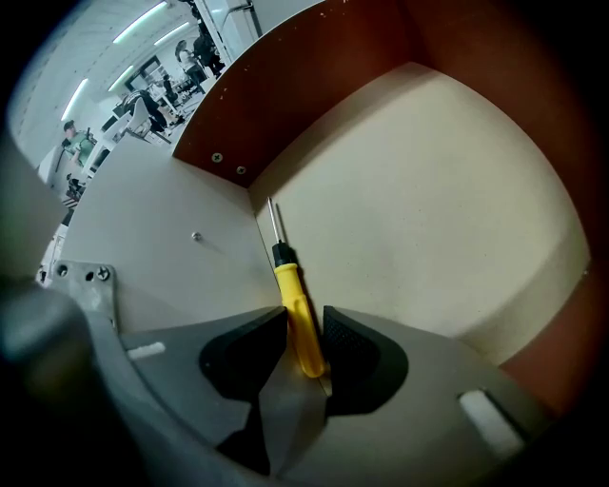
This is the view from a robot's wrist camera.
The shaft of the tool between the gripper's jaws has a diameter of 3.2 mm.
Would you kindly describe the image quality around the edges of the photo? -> The edges are dark and distorted, as if seen through a wide fisheye lens.
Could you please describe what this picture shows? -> A wide-angle view shows a gripper's dark-padded jaws around a yellow and black screwdriver, in front of pale and reddish-brown panels, with a brightly lit room in the background.
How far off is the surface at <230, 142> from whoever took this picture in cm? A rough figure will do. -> about 12 centimeters
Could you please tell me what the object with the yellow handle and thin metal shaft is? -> A screwdriver
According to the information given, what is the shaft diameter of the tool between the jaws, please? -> 3.2 mm
